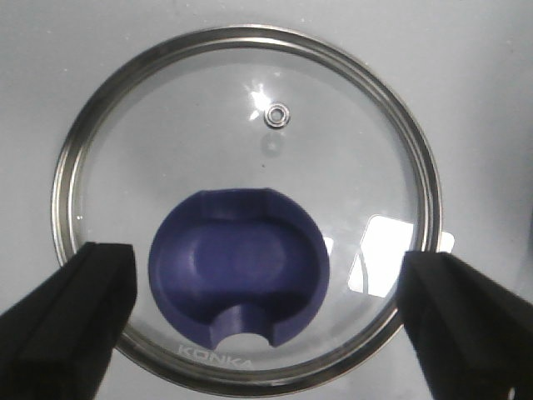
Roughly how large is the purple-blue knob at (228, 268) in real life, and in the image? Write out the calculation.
Actual size ≈ 6.1 cm
Opposite edges: (148, 272), (329, 265)
Apparent size = √((329 - 148)² + (272 - 265)²) = 181 px
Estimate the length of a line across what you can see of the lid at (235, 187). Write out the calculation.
Actual size ≈ 17.5 cm
Opposite edges: (145, 52), (354, 366)
Apparent size = √((354 - 145)² + (366 - 52)²) = 377 px
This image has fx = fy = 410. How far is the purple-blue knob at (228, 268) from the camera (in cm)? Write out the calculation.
Depth = focal length · actual size / apparent size = 410 · 6.1 / 181 = 13.8 cm
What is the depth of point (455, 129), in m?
0.183
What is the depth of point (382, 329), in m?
0.199
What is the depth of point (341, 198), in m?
0.189
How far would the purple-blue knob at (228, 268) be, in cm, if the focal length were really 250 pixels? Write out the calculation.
Depth = focal length · actual size / apparent size = 250 · 6.1 / 181 = 8.4 cm
